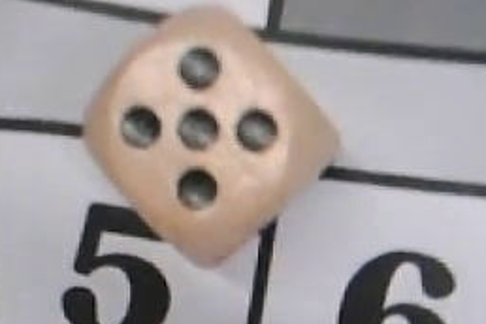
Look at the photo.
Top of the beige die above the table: 3.0 cm
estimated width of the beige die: 2.8 cm
